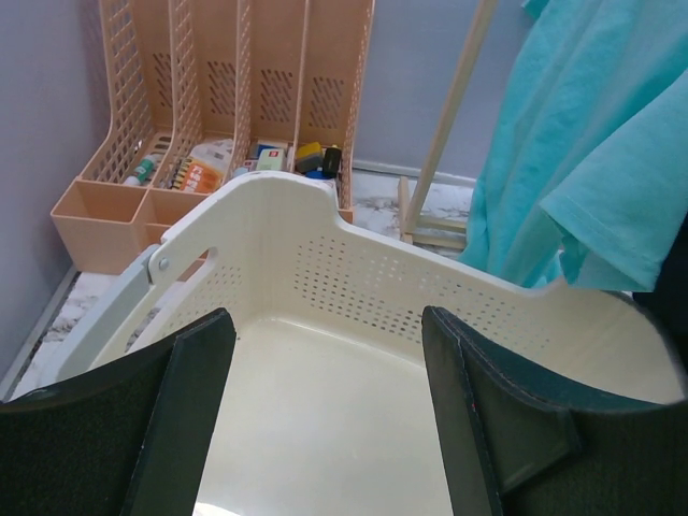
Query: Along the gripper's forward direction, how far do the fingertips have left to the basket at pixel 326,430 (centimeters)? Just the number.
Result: 5.8
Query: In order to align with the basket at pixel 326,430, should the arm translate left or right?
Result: left
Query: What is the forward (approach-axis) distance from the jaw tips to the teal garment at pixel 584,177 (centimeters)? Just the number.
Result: 13.9
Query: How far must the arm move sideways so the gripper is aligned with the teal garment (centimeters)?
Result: right 16.6
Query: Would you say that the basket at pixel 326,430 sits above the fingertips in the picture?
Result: no
